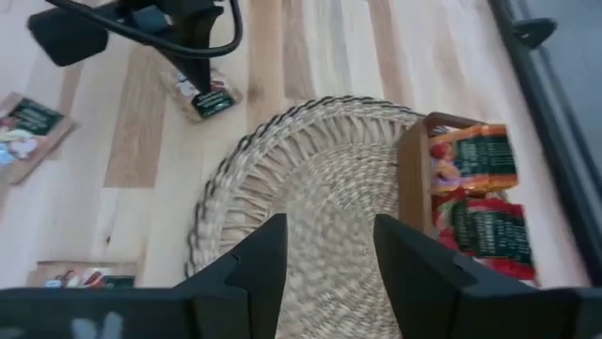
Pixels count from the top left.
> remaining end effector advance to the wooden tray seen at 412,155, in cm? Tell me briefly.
21.3 cm ahead.
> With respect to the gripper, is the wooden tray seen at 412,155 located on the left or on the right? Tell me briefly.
My answer: right.
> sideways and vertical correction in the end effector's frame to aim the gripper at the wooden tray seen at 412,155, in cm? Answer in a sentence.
It's 10.7 cm right and 4.2 cm down in the gripper's frame.
